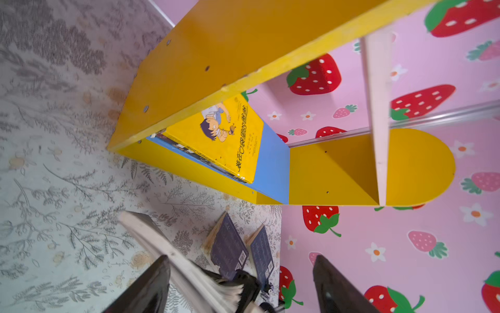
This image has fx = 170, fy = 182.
does the gripper's pointing line pass within 0.82 in of the yellow cartoon book
(yes/no) -> No
What forward advance puts the fingertips level with the yellow cartoon book? Roughly is fine. -> 9 in
